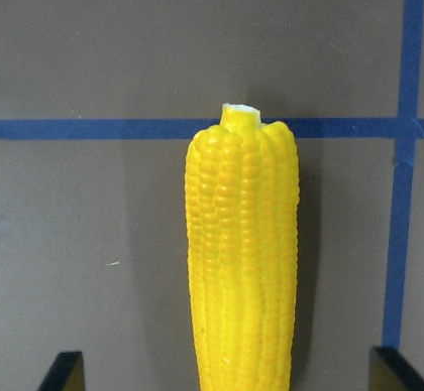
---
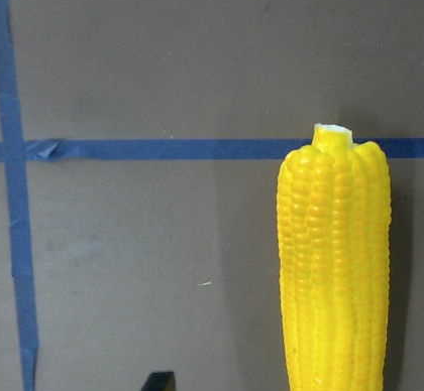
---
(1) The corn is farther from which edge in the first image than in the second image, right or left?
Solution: right
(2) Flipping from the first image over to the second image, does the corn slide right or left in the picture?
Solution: right
